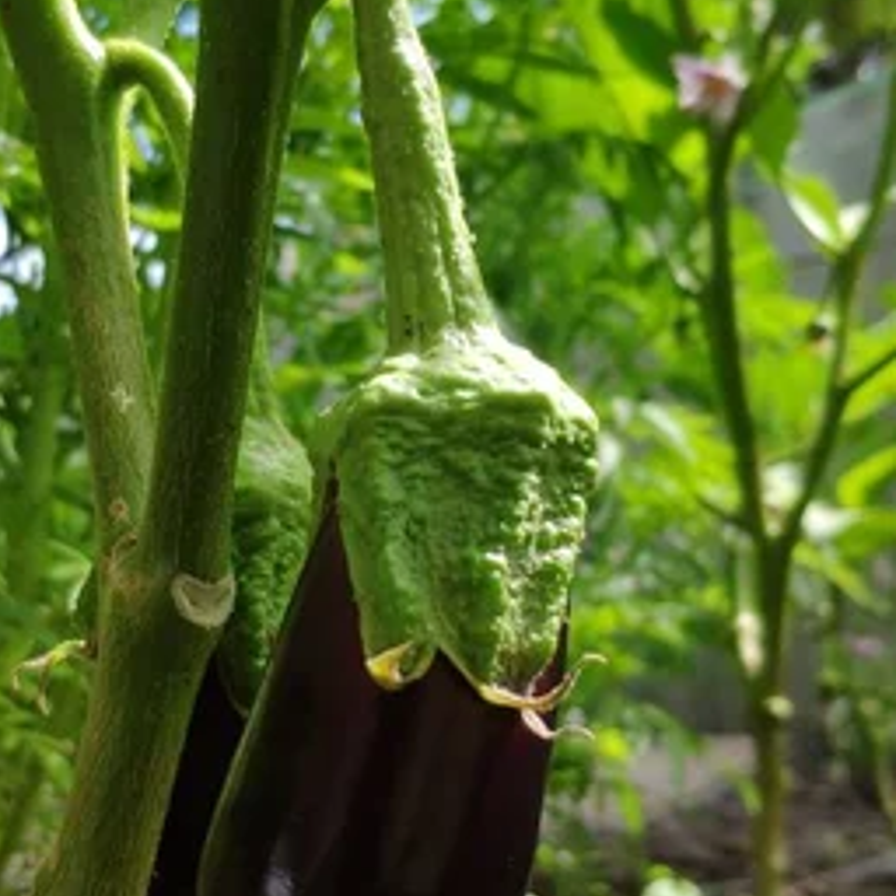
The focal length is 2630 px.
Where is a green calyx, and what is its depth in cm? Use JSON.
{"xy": [463, 509], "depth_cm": 42.2}
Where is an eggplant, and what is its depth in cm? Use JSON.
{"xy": [365, 838], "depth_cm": 43.4}
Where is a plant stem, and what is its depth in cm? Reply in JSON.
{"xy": [397, 96], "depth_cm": 44.9}
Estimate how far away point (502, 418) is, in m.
0.425
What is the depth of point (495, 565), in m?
0.420
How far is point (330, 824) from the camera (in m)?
0.434
